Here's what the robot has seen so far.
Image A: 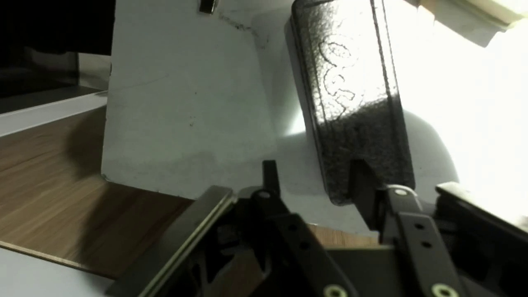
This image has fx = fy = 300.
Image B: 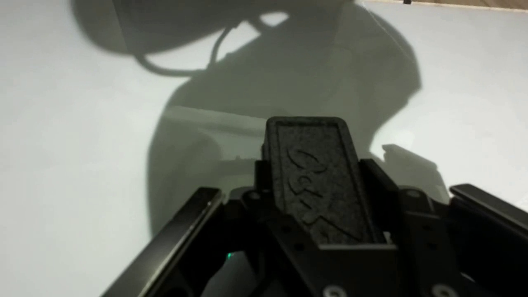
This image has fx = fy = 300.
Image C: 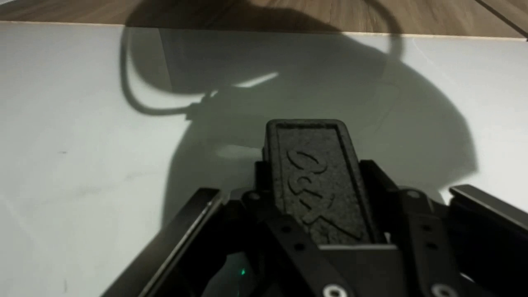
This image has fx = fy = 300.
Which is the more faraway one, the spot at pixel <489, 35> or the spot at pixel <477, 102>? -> the spot at pixel <489, 35>
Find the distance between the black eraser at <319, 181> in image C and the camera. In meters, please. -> approximately 0.156 meters
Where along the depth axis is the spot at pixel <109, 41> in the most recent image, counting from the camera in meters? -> approximately 0.428 meters
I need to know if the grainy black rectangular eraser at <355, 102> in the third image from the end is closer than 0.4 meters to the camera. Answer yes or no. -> yes
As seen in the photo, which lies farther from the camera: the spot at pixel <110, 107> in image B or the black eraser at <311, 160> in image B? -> the spot at pixel <110, 107> in image B
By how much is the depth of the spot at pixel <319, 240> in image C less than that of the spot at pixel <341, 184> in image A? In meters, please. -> 0.068 meters
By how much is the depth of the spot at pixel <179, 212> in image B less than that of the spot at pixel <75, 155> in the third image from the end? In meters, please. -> 0.509 meters
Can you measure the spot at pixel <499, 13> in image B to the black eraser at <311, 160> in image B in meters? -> approximately 0.451 meters
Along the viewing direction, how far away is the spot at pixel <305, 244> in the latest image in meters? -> approximately 0.088 meters
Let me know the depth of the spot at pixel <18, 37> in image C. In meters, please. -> approximately 0.457 meters
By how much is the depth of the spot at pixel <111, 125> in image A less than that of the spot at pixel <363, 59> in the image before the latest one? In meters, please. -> 0.099 meters
